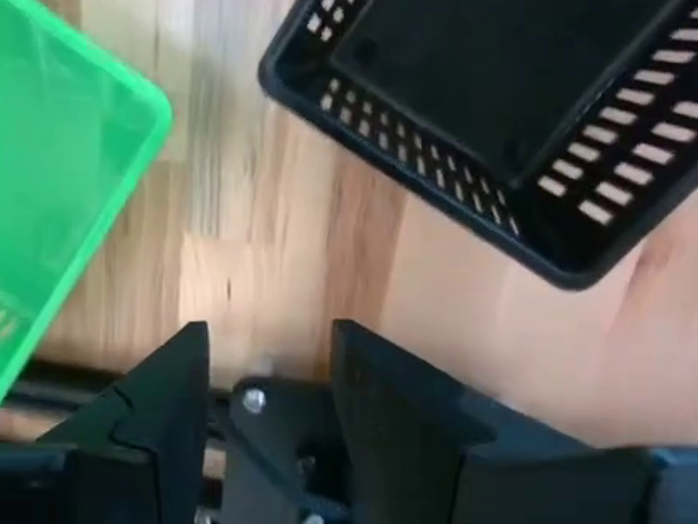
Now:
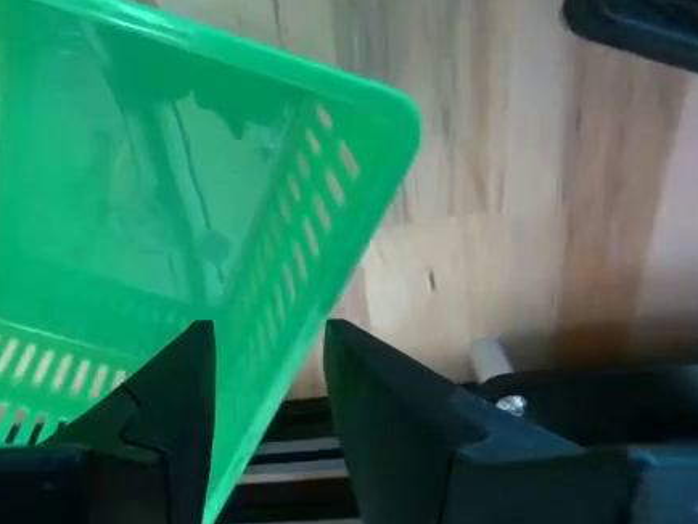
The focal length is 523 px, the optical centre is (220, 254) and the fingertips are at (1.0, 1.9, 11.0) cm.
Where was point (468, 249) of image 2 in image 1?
[257, 272]
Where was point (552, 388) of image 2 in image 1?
[288, 390]
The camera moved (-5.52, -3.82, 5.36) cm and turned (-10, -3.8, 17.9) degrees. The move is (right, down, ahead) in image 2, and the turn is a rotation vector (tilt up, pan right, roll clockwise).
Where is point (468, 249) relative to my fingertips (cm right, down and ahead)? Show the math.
Same point in image 1: (257, 272)
Lens distortion: small
Without the rotation = (257, 272) rotated by (10, 3.8, -17.9) degrees = (282, 163)
Shift in x = 282 − 468 = -186 px
Pixels from centre = 282 − 220 = 62 px
Depth = (focal length × move right − pixels from centre × move ahead) / shift = (523 × (-5.52) − 62 × 5.36) / (-186) = (-2886.96 − 332.32) / (-186) = -3219.28 / (-186) = 17.3 cm
Right of the camera = (x − centre x) × depth / focal length = (468 − 220) × 17.3 / 523 = 8.2 cm
Down from the camera = (y − centre y) × depth / focal length = (249 − 254) × 17.3 / 523 = -0.2 cm
Offset = (right, down, depth) − fingertips = (8.2, -0.2, 17.3) − (1.0, 1.9, 11.0) = (7.2, -2.1, 6.3) cm
Between the fingers? no
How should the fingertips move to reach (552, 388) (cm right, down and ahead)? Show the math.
Same point in image 1: (288, 390)
Lens distortion: small
Without the rotation = (288, 390) rotated by (10, 3.8, -17.9) degrees = (345, 266)
Shift in x = 345 − 552 = -207 px
Pixels from centre = 345 − 220 = 125 px
Depth = (focal length × move right − pixels from centre × move ahead) / shift = (523 × (-5.52) − 125 × 5.36) / (-207) = (-2886.96 − 670) / (-207) = -3556.96 / (-207) = 17.2 cm
Right of the camera ≈ 11.1 cm
Down from the camera ≈ 4.4 cm
Offset = (right, down, depth) − fingertips = (11.1, 4.4, 17.2) − (1.0, 1.9, 11.0) = (10.1, 2.5, 6.2) cm
Between the fingers? no
